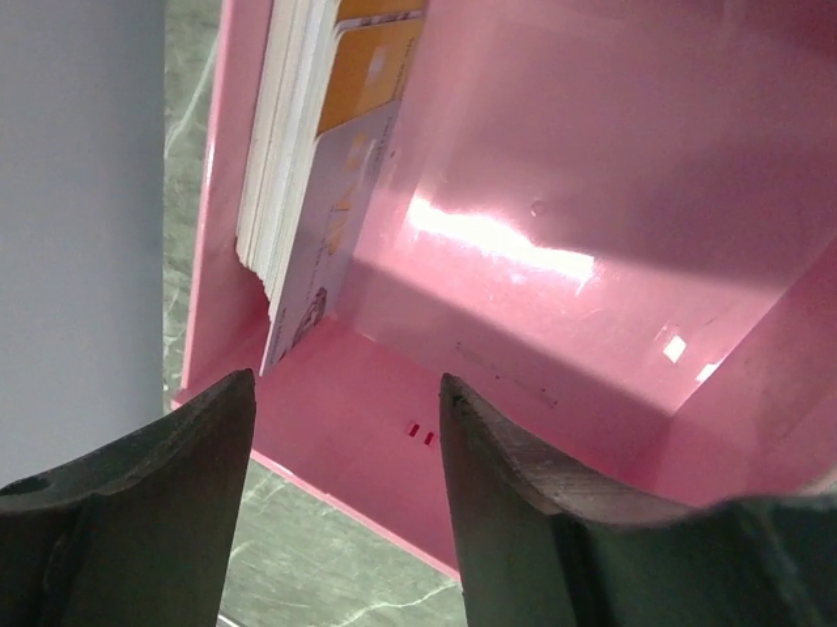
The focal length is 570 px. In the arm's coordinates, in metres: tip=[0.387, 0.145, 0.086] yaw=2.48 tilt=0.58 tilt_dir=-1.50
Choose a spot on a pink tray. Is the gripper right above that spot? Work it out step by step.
Pink tray: pixel (641, 251)
Spot straight below the gripper: (429, 286)
Error right in the picture ≈ 0.067 m
Error up in the picture ≈ 0.025 m
Picture right, in the arm's axes = (cos(yaw), sin(yaw)) = (cos(2.48), sin(2.48)) = (-0.789, 0.614)
Picture up, in the arm's axes = (-sin(yaw), cos(yaw)) = (-0.614, -0.789)
Move = error right × picture right + error up × picture up = 0.067 × (-0.789, 0.614) + 0.025 × (-0.614, -0.789) = (-0.068, 0.021) m
Target = tip + move = (0.387, 0.145) + (-0.068, 0.021) = (0.319, 0.166) m
Length of the move = √((-0.068)² + 0.021²) = 0.071 m
Lined up (within 0.02 m)? 0.071 ≥ 0.02, so no
